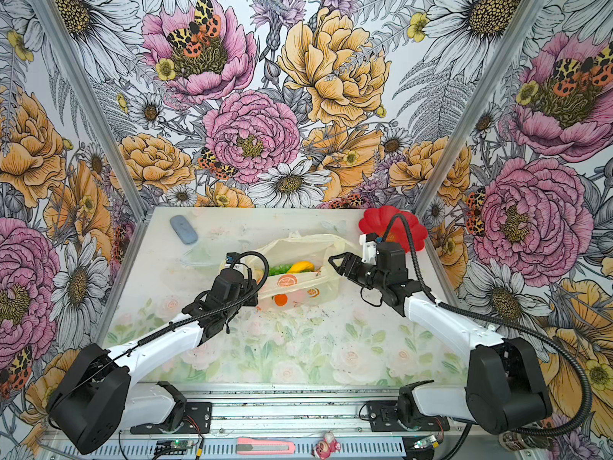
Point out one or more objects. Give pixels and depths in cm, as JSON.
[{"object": "blue-grey eraser block", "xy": [184, 230], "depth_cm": 113.0}]
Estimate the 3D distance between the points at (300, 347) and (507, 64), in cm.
99.2
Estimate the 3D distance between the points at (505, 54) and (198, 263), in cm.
112.7
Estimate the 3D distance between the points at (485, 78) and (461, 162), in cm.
26.2
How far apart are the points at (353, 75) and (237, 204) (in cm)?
64.7
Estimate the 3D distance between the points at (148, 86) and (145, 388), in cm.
83.3
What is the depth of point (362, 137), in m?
1.020
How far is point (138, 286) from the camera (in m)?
1.016
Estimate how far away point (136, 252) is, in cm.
112.1
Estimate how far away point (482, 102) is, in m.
0.891
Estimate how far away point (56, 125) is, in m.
0.781
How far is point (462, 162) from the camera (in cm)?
100.7
